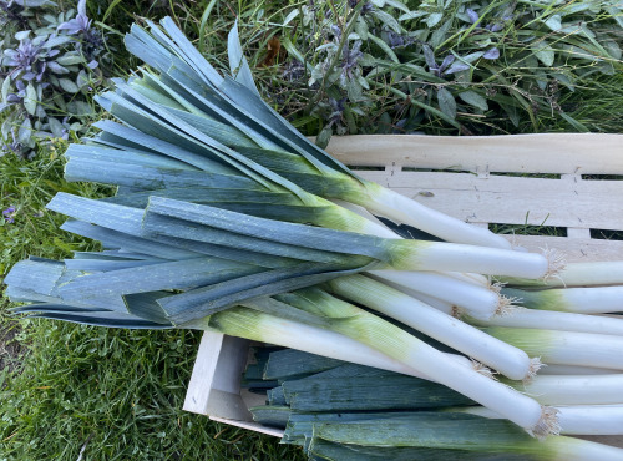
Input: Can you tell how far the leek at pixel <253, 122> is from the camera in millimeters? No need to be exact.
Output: approx. 919 millimetres
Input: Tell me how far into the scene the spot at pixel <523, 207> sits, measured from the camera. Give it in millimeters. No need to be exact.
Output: approx. 1058 millimetres
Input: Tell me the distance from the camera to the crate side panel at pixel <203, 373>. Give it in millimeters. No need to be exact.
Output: approx. 949 millimetres
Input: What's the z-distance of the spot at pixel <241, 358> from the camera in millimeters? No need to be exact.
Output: approx. 1014 millimetres
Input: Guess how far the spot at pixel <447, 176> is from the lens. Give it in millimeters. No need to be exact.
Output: approx. 1082 millimetres
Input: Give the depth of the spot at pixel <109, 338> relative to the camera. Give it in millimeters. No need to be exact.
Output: approx. 1146 millimetres
